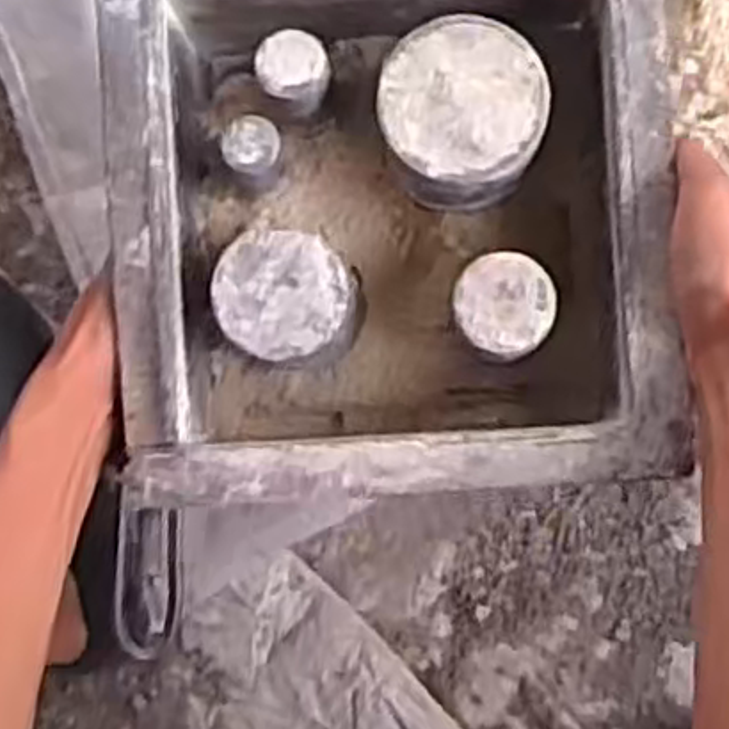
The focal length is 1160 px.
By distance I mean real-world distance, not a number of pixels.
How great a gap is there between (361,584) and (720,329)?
33.2cm

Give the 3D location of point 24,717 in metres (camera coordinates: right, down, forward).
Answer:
(-0.119, 0.124, 0.421)

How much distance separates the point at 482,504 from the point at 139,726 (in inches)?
10.05

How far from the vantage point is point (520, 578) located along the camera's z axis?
2.328ft

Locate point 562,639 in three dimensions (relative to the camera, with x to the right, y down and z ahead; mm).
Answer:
(120, 166, 704)

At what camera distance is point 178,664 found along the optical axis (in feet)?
2.423

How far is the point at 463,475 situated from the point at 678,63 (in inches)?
12.09

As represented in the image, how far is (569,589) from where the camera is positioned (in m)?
0.706

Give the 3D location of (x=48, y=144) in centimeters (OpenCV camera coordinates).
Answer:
(-19.0, -13.3, 71.1)

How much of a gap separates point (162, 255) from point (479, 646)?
1.112 ft

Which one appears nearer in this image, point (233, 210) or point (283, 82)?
point (283, 82)

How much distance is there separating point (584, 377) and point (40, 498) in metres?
0.262

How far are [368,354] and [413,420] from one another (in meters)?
0.041

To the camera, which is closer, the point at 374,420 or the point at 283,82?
the point at 283,82

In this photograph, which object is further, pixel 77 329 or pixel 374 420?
pixel 374 420

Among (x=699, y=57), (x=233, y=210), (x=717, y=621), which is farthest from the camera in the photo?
(x=699, y=57)

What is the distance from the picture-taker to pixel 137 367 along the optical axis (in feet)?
1.657

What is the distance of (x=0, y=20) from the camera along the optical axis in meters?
0.725

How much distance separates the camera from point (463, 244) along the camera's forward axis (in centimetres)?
56.1

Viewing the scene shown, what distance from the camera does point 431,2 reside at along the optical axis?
55.3 centimetres

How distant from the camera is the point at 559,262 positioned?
1.884 feet

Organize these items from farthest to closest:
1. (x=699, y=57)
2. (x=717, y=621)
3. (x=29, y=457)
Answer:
(x=699, y=57)
(x=29, y=457)
(x=717, y=621)

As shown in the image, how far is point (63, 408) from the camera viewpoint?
1.603 ft
